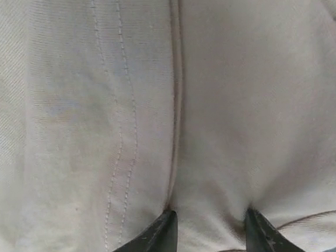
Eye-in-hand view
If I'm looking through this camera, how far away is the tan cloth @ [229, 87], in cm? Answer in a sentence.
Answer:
The camera is 12 centimetres from the tan cloth @ [229, 87].
